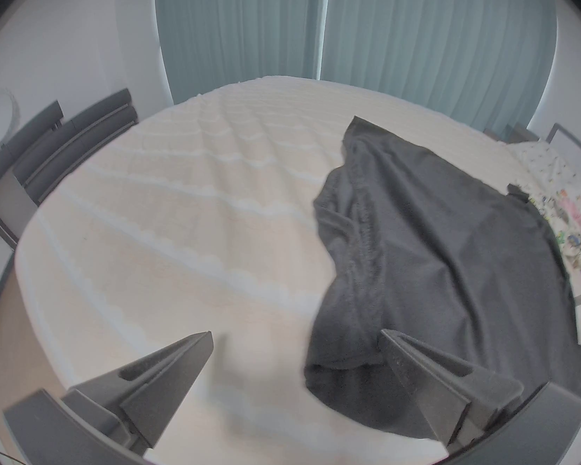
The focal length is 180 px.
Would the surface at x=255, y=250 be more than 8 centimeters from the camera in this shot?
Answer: Yep
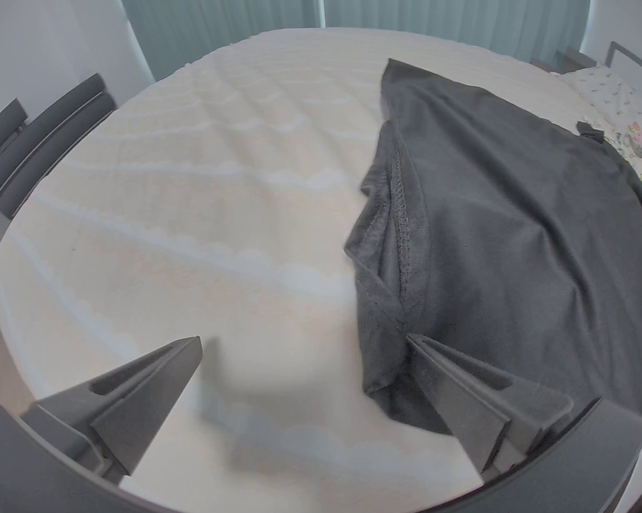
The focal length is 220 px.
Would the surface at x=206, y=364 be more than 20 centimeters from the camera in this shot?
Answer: Nope
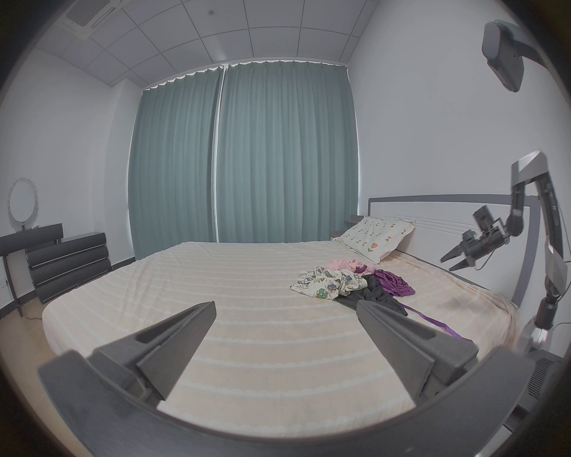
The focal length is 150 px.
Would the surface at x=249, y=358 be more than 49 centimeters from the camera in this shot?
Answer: Nope
